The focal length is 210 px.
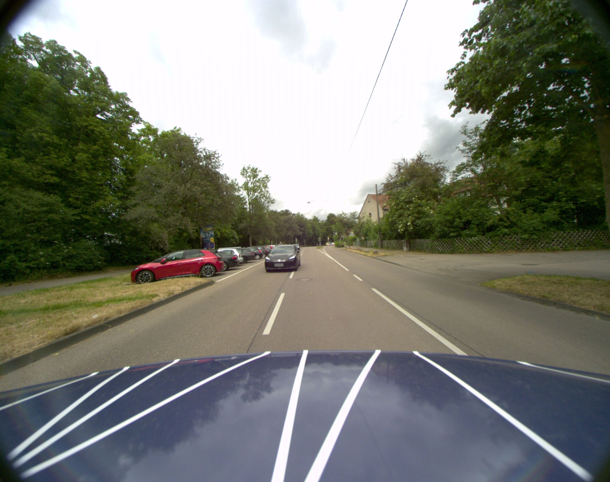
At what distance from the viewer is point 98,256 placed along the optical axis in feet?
49.8

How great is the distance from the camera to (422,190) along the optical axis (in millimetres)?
19898

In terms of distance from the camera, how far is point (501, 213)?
15.5 m

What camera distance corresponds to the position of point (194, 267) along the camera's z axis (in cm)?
1078

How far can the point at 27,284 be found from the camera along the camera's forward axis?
11.4 metres

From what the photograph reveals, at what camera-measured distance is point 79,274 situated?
14.2 meters

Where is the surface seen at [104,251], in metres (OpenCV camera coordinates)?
(-15.30, 0.63, 16.21)

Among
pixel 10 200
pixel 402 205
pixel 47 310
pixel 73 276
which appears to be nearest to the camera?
pixel 47 310

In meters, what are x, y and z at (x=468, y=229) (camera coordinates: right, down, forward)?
(12.25, -1.07, 16.13)

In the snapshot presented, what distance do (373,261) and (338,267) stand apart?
14.6 ft

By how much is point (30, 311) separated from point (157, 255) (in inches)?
707

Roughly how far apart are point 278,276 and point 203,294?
404cm

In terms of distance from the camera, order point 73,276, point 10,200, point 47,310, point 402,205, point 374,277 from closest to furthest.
point 47,310 < point 374,277 < point 10,200 < point 73,276 < point 402,205

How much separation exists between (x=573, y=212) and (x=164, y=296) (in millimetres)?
21772

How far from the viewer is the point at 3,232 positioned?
11068mm

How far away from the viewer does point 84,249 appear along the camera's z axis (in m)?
14.7

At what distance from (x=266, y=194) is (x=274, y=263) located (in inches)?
1020

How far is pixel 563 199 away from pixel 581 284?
37.7ft

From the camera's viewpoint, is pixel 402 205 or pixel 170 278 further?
pixel 402 205

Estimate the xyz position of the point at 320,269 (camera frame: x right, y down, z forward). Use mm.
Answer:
(906, 1639, 13343)

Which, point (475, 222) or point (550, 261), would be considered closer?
point (550, 261)

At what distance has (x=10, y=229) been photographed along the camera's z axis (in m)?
11.2
